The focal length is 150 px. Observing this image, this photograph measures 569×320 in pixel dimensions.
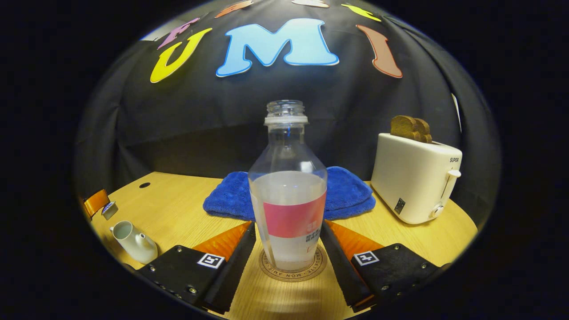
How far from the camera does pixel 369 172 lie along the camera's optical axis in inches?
14.54

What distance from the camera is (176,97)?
32.2 cm

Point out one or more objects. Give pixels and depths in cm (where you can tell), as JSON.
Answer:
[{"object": "white toaster", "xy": [413, 178]}, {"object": "wooden table", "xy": [186, 209], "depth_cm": 24.8}, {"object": "blue cloth", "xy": [351, 195], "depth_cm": 23.7}, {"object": "round coaster", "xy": [311, 272]}, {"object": "water bottle", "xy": [288, 195]}, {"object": "white teapot", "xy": [133, 242]}]

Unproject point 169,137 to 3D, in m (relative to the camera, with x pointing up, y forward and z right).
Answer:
(0.111, 0.375, -0.427)

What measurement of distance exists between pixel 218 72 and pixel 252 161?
32.9 centimetres

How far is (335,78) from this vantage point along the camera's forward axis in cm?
29.0

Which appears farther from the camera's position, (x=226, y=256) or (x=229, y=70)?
(x=229, y=70)

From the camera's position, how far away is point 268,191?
0.08m

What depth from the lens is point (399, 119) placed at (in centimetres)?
20.6

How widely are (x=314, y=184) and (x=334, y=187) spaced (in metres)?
0.22

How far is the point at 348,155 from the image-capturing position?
0.36m

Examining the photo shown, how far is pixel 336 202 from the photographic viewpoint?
23.6 cm

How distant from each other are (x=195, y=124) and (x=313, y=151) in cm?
36.4

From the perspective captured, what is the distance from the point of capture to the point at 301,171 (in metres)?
0.09

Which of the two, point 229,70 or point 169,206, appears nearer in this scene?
point 169,206

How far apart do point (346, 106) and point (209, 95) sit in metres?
0.39

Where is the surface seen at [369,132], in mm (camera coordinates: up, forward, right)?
(99, 332, 232)

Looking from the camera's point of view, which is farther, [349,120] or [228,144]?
[228,144]
